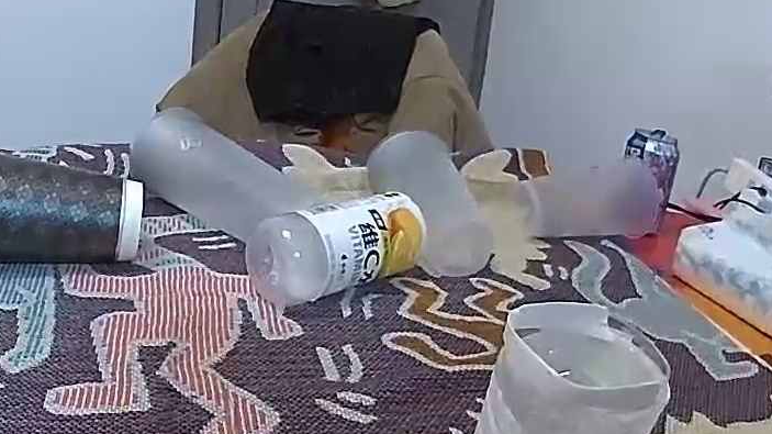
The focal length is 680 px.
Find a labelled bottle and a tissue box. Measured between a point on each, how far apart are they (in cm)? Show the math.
Labelled bottle: pixel (305, 255), depth ≈ 44.2 cm
Tissue box: pixel (745, 269), depth ≈ 52.3 cm
Difference across the image ≈ 40.0 cm
Depth difference = 52.3 − 44.2 = 8.1 cm
Straight-line distance = √(difference across the image² + depth difference²) = √(40.0² + 8.1²) = 40.8 cm
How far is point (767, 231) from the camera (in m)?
0.525
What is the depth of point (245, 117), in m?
1.196
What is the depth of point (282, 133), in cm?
119.1
